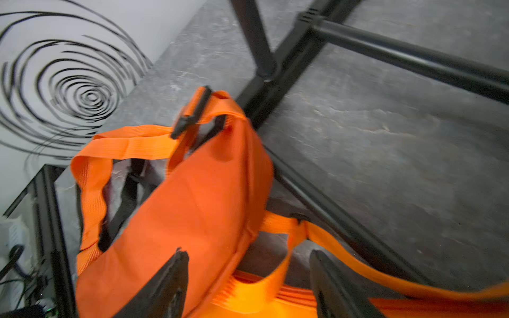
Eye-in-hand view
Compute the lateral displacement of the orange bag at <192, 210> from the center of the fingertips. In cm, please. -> Something like 5 centimetres left.
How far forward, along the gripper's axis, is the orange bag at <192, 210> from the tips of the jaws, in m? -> Still 0.05 metres.
